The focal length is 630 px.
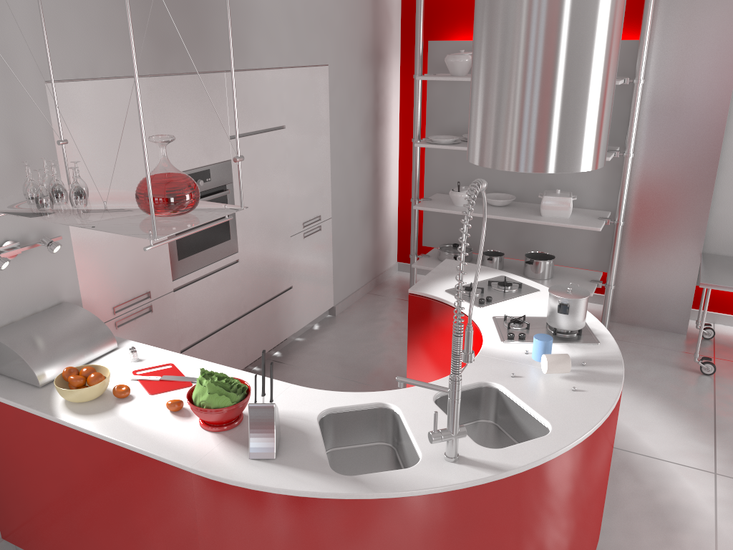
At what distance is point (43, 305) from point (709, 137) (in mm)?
4409

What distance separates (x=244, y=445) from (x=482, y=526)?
84cm

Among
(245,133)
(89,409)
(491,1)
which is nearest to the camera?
(89,409)

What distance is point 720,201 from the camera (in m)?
4.70

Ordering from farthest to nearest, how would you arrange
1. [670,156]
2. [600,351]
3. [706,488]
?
[670,156]
[706,488]
[600,351]

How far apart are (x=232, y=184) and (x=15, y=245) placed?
1.48 m

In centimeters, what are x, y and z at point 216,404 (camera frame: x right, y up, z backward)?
(-52, -45, -220)

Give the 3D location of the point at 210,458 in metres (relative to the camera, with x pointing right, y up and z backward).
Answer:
(-0.52, -0.61, -2.12)

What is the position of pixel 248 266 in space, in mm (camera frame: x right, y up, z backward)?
(-785, 59, -4204)

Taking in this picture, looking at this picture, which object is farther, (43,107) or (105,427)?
(43,107)

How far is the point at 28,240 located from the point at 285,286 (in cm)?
210

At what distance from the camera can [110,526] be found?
7.91 ft

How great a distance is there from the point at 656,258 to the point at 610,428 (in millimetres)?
2910

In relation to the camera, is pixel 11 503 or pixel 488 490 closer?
pixel 488 490

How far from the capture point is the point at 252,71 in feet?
12.9

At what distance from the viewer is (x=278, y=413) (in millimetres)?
2196

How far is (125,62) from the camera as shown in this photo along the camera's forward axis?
121 inches

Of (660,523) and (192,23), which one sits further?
(192,23)

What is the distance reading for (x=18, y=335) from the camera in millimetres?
2643

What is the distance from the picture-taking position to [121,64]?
10.00ft

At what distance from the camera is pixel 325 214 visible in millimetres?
5014

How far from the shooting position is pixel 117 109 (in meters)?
3.07

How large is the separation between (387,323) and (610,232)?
1.95 meters
